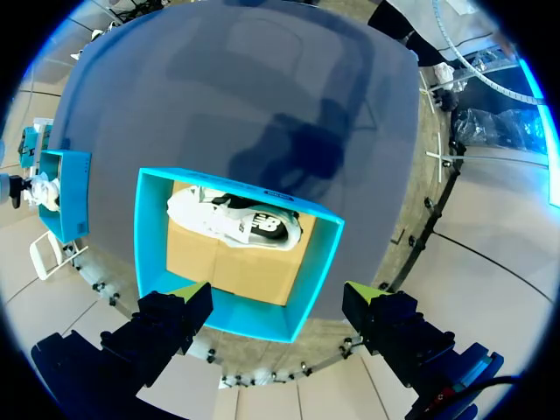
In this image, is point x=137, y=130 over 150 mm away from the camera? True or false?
true
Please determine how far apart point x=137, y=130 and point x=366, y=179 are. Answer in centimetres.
62.7 cm
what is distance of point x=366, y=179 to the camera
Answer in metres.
0.417 m
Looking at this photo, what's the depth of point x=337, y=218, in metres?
0.293 m
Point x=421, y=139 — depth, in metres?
1.127 m
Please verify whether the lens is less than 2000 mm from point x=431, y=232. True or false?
true
